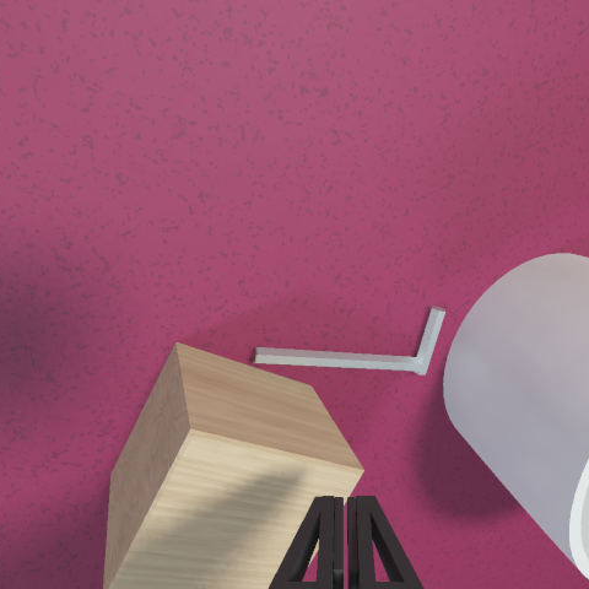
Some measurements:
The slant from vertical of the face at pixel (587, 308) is 3 degrees.
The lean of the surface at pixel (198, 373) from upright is 0 degrees.
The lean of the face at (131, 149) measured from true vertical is 90 degrees.
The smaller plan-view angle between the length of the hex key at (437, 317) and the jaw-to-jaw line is 15 degrees.
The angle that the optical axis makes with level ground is 64 degrees.
